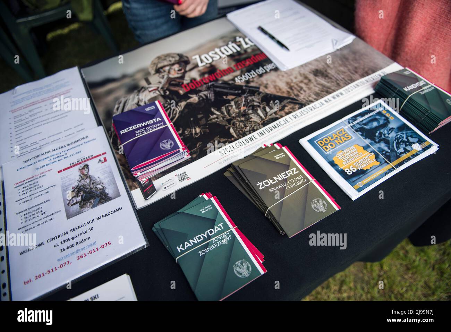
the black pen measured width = 0.010 metres
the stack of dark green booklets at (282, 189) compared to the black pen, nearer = the stack of dark green booklets
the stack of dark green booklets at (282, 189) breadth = 0.116 metres
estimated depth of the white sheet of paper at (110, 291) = 0.500 metres
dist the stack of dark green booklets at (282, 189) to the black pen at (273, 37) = 0.442 metres
